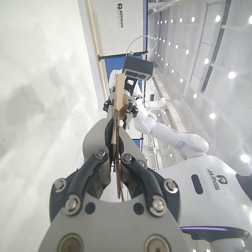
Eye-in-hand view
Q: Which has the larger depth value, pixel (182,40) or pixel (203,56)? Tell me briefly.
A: Pixel (182,40) is the more distant one.
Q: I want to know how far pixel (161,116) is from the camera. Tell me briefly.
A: I'd estimate 6.60 meters.
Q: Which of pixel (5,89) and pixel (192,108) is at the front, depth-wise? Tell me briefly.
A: Pixel (5,89) is in front.
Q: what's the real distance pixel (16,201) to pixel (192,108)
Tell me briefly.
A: About 6.34 meters apart.
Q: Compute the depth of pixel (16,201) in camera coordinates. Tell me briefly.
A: Roughly 0.18 meters from the viewpoint.
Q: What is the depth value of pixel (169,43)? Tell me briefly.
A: That's 6.25 meters.
